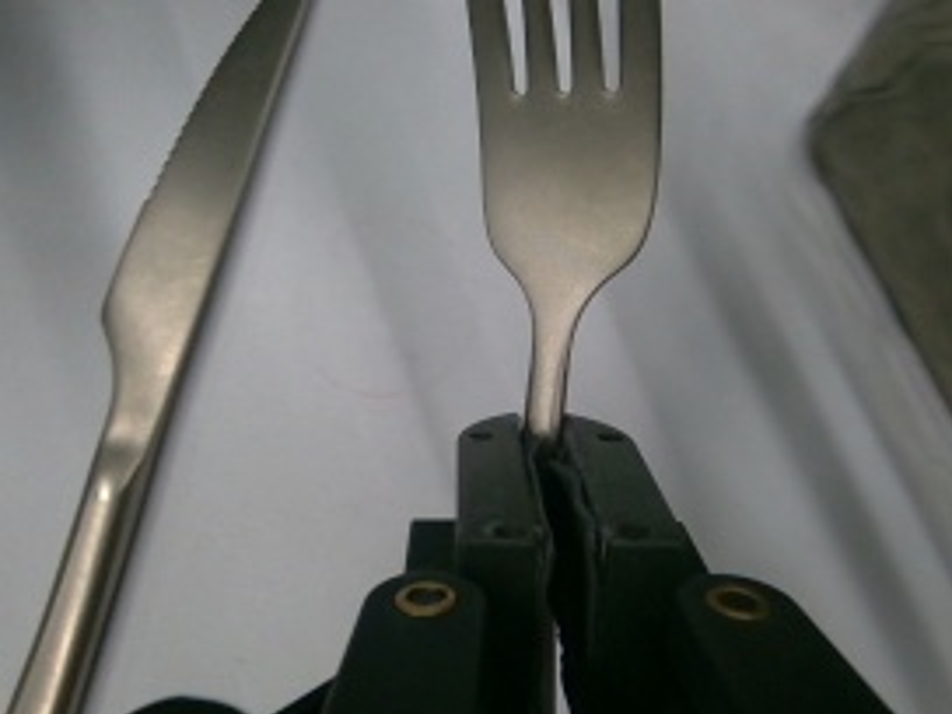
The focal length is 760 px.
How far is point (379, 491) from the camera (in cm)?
15.0
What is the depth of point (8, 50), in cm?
17.3
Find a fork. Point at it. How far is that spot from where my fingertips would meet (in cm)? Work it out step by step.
Where the fingertips would meet: at (521, 464), depth ≈ 11.2 cm
Fork: at (561, 159), depth ≈ 9.4 cm
Ahead = object depth − fingertip depth = 9.4 − 11.2 = -1.8 cm
Right of the fingertips ≈ 0.4 cm
Down from the fingertips ≈ -3.9 cm
Total distance = √(ahead² + right² + down²) = √((-1.8)² + 0.4² + (-3.9)²) = 4.3 cm
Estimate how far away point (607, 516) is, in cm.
7.7
